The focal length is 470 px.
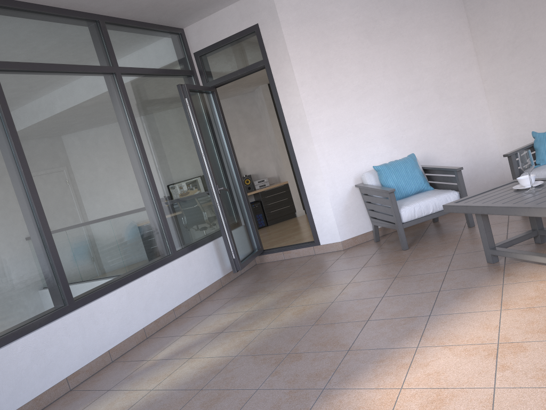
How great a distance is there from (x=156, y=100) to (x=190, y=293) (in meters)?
1.99

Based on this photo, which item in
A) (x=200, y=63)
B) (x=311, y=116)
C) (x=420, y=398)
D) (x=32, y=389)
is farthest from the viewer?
(x=200, y=63)

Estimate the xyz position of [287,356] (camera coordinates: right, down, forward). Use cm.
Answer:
(9, 93, 289)

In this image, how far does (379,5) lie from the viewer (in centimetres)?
526

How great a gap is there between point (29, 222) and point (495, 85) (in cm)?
504

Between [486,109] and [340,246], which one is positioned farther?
[486,109]

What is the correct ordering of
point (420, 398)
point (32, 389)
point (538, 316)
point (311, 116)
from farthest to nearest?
point (311, 116)
point (32, 389)
point (538, 316)
point (420, 398)

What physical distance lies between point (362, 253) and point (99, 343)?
259cm

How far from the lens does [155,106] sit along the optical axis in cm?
484

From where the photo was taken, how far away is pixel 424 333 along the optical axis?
2.66m

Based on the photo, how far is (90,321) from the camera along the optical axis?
3619mm

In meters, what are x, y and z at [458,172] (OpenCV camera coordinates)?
(1.79, -0.31, 4.54)

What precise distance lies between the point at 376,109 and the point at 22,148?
3551 mm

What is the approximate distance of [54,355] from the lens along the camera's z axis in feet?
10.9

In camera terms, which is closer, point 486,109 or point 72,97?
point 72,97

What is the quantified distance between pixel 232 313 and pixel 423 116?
3.16 meters

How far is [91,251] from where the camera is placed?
12.6ft

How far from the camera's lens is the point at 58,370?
3.32 metres

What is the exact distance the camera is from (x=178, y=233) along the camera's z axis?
15.6ft

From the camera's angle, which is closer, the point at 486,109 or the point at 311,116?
the point at 311,116

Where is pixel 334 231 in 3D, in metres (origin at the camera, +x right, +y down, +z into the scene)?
(0.67, 0.29, 5.18)

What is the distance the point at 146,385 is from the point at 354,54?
3917mm

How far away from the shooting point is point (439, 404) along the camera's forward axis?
199 cm
